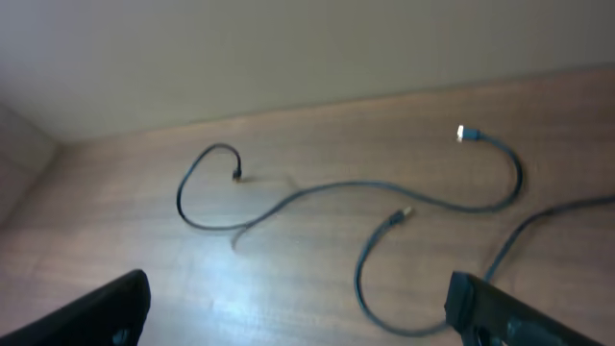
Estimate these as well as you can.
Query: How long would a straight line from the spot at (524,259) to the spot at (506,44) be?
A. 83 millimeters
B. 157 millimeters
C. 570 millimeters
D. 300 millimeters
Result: D
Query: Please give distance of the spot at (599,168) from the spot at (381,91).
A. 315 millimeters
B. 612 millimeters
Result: A
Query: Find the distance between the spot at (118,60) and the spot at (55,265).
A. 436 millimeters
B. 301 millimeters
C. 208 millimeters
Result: A
